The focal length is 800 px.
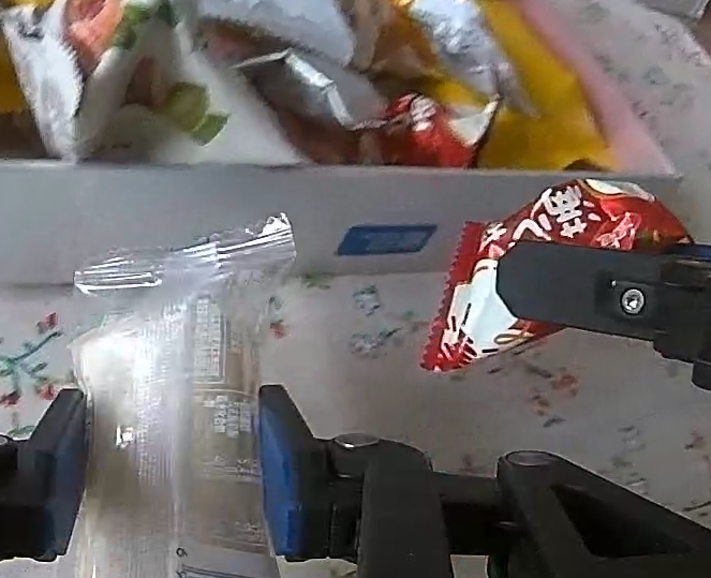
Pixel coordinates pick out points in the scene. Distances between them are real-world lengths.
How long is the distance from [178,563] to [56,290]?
112 mm

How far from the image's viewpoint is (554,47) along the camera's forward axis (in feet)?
1.100

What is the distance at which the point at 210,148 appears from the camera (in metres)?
0.194

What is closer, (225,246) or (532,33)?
(225,246)

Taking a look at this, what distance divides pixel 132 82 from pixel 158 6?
0.023 metres

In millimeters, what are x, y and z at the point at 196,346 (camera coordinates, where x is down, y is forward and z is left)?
(11, 149, 30)

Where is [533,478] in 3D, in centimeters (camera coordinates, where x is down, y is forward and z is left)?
(2.4, 9.9, -2.3)

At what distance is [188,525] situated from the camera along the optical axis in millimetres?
129

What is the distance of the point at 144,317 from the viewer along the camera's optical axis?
15.4 cm

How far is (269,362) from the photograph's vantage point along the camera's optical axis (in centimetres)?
22.4

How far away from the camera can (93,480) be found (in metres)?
0.133

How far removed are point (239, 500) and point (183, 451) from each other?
1.3 cm

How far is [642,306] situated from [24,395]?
147mm

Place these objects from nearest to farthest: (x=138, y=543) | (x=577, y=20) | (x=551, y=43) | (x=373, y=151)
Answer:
(x=138, y=543), (x=373, y=151), (x=551, y=43), (x=577, y=20)

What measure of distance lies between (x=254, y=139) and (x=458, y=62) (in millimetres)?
105

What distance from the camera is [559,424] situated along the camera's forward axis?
246mm

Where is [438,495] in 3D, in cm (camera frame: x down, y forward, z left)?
(2.5, 9.4, -1.1)

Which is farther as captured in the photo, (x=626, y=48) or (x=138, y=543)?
(x=626, y=48)

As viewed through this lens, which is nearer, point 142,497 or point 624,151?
point 142,497

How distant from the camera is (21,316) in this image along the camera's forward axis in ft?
0.670

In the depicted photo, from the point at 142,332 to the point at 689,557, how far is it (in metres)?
0.108

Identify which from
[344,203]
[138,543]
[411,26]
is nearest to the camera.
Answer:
[138,543]

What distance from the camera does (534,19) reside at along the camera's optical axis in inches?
13.56
